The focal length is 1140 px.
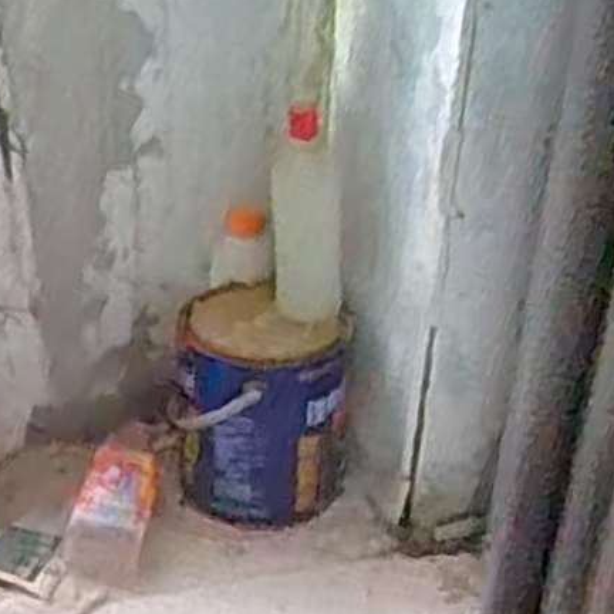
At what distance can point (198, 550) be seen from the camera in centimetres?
102.6

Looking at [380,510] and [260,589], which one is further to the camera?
[380,510]

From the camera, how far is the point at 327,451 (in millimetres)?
1052

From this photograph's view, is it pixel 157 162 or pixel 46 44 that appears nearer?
pixel 46 44

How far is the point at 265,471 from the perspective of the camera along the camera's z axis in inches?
41.12

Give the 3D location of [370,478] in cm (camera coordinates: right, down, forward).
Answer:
(6.0, 16.3, 108.4)

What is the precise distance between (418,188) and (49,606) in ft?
1.588

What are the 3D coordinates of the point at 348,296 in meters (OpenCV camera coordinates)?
(0.039, -0.010, 1.071)

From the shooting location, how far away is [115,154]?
1052mm

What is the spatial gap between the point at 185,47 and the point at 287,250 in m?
0.209

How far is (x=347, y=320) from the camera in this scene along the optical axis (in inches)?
42.19

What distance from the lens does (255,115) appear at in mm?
1092

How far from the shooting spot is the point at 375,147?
39.99 inches

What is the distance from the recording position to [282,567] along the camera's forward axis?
102.3 cm

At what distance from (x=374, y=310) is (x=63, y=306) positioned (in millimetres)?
302

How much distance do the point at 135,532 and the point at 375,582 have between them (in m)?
0.219

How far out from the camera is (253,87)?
1.086m

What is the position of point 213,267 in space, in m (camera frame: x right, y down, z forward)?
(-0.090, -0.038, 1.103)

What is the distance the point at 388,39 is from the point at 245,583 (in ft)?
1.600

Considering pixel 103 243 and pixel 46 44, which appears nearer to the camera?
pixel 46 44

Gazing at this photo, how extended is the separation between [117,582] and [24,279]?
0.302 metres
